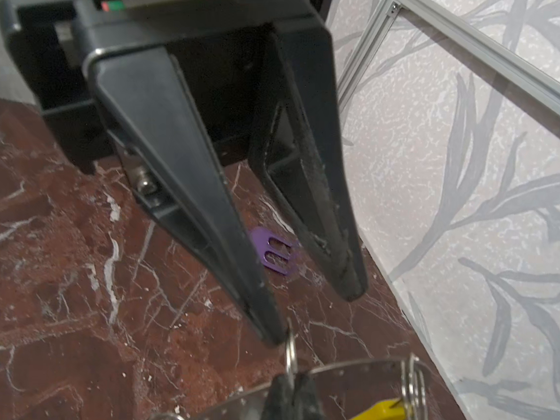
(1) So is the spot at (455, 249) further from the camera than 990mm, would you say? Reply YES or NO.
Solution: NO
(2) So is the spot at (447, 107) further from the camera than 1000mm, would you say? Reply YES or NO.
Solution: NO
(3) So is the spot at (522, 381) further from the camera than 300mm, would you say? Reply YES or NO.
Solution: YES
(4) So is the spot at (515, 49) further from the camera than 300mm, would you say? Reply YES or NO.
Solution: YES
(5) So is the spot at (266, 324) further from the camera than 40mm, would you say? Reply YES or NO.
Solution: YES
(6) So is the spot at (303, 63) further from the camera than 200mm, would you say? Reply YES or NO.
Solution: NO
